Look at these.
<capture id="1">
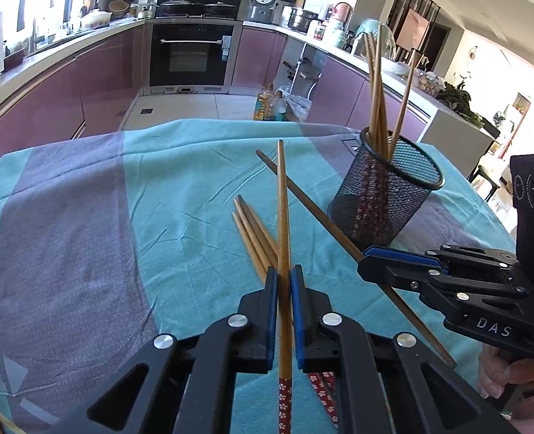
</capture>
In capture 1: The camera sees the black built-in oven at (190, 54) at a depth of 1.768 m.
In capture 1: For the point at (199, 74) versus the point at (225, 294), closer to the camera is the point at (225, 294).
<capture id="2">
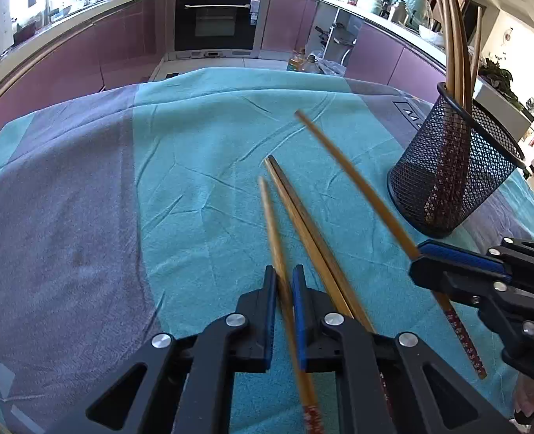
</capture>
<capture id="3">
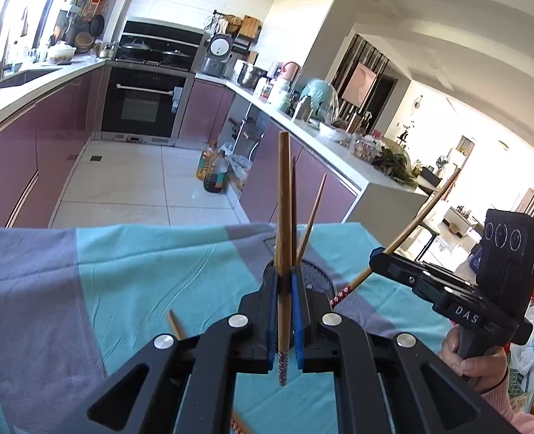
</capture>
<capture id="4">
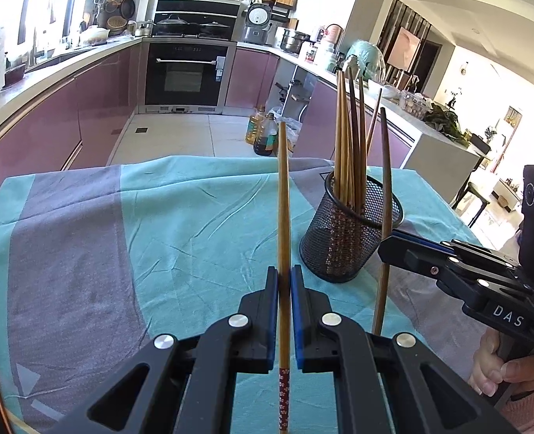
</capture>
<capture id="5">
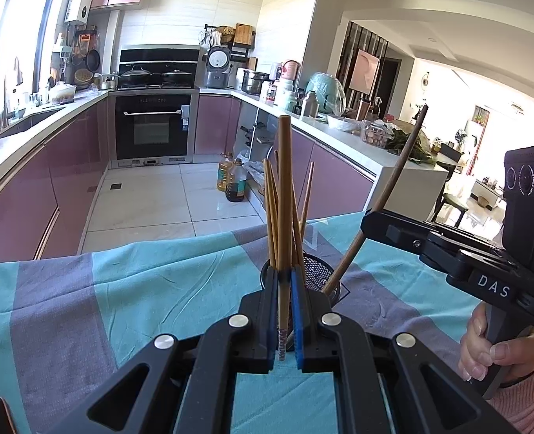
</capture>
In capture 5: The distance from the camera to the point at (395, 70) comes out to 3.217 m.
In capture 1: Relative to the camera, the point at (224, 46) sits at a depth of 1.785 m.
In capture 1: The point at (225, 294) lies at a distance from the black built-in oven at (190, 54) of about 2.330 m.
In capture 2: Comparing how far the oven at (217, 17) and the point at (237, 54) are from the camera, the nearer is the oven at (217, 17).
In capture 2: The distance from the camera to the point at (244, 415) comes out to 0.079 m.
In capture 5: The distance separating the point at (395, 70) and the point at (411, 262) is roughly 4.333 m.
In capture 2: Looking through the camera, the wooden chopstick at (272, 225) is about 0.136 m away.
